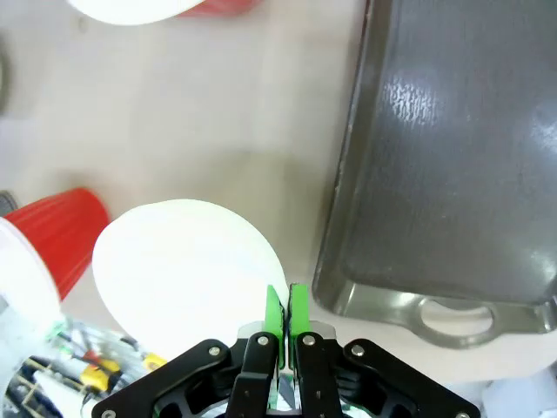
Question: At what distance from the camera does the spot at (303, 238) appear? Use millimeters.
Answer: approximately 252mm

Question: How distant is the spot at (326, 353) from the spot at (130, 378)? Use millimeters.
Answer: approximately 777mm

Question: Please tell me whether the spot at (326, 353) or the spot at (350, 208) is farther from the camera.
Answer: the spot at (350, 208)

